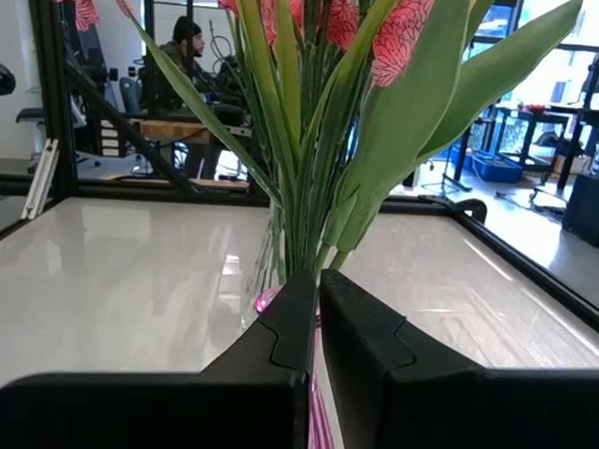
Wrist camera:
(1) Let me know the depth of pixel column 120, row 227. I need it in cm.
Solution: 63.4
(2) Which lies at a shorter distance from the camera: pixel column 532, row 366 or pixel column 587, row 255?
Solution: pixel column 532, row 366
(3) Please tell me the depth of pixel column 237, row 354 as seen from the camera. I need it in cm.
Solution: 6.2
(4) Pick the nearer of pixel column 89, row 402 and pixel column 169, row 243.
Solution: pixel column 89, row 402
